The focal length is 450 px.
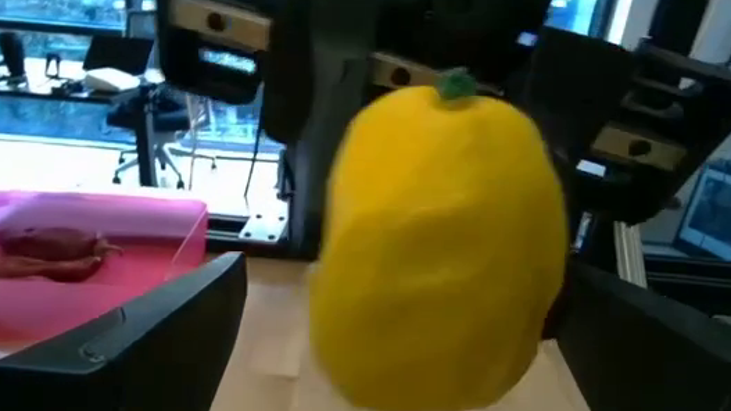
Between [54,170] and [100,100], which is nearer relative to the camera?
[100,100]

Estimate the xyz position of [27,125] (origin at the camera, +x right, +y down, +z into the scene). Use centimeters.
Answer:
(-247.4, -58.3, 319.2)

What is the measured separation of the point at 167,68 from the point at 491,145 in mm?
113

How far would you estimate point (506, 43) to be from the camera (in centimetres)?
13.9

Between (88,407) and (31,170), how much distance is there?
348.0 centimetres

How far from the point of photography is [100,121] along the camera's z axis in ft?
10.415

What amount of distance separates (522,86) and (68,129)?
150.78 inches

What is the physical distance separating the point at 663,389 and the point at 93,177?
10.481 ft

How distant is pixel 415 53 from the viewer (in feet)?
0.451

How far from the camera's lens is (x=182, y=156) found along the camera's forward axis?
9.122ft

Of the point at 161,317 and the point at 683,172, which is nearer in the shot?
the point at 161,317

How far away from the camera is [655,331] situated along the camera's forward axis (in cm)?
7.6

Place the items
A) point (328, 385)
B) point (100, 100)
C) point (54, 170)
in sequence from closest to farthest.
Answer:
point (328, 385)
point (100, 100)
point (54, 170)

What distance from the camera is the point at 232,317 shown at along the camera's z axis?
9.7cm

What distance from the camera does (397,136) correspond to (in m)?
0.078

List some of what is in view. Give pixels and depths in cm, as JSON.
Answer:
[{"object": "lemon", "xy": [439, 246], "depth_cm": 7.2}]

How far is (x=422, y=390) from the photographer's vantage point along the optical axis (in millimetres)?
81

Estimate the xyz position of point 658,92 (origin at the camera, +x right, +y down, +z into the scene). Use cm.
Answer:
(8.7, -3.4, 13.3)
